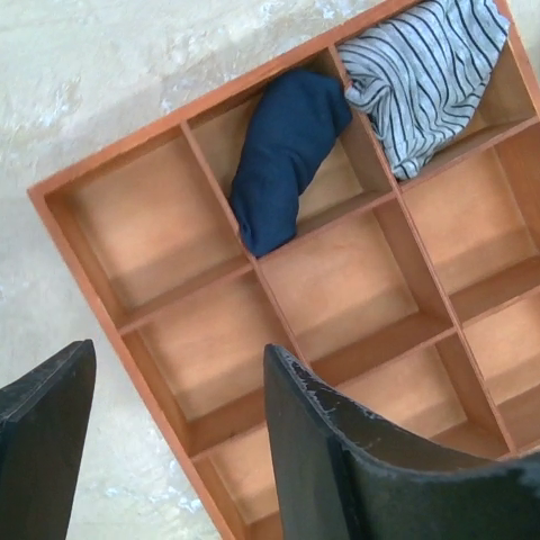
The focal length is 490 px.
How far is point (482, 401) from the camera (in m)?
0.284
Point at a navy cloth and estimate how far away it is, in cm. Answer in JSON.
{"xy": [299, 120], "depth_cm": 24.9}
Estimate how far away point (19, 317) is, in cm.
30.8
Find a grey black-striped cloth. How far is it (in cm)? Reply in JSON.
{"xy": [422, 61], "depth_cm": 24.4}
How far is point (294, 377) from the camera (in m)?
0.109
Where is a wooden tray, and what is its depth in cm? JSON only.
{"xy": [435, 293], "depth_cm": 27.1}
